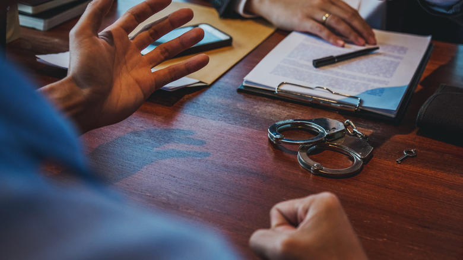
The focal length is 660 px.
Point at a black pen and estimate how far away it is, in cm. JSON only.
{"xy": [342, 57], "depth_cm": 100.0}
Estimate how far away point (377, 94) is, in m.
0.90
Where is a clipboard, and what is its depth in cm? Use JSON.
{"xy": [347, 107], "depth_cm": 87.3}
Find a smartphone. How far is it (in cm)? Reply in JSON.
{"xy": [202, 46], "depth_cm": 101.0}
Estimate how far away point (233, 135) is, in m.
0.82
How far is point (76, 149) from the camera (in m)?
0.77
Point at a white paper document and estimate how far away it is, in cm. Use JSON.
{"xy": [346, 75], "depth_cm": 95.0}
